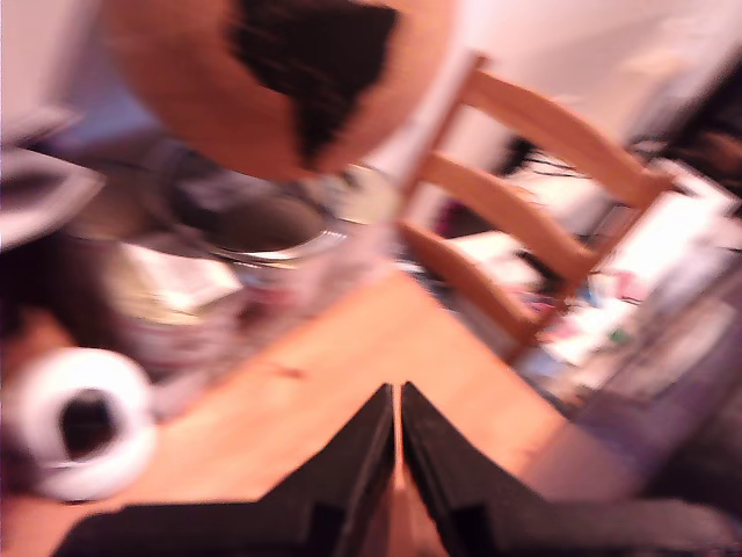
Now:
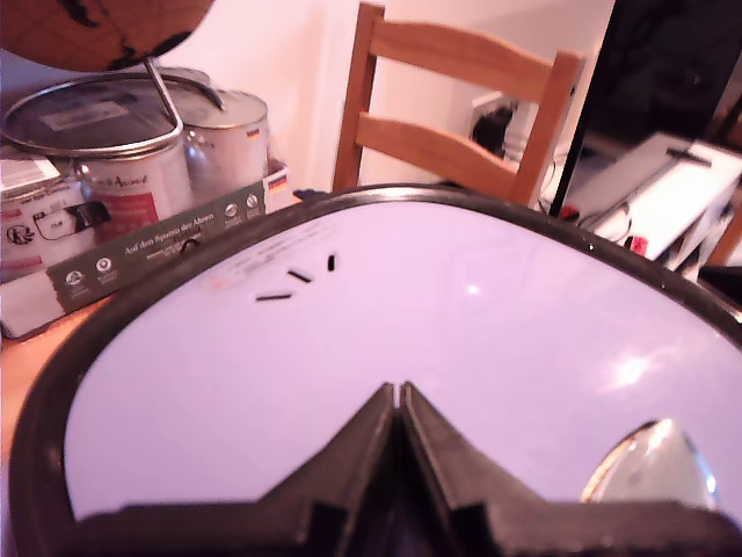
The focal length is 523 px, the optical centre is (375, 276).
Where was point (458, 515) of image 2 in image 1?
on the gripper
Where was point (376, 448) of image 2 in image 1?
on the gripper
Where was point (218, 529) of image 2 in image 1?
on the gripper
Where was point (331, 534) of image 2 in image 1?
on the gripper
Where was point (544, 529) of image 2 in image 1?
on the gripper
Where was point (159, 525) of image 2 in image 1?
on the gripper
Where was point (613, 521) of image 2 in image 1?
on the gripper
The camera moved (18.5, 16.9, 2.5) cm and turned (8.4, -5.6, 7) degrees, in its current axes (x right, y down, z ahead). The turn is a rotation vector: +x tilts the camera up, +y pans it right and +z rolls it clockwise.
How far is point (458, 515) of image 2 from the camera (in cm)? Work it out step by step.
Match in image 1: it moves with the camera, so can't triangulate
Depth ≈ 7.0 cm
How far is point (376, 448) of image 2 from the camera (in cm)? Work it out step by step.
Match in image 1: it moves with the camera, so can't triangulate
Depth ≈ 9.7 cm
